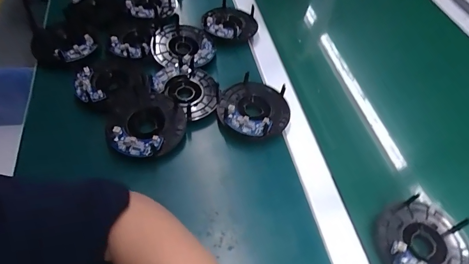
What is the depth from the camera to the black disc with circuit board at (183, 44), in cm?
54.0
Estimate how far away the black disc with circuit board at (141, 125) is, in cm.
43.8
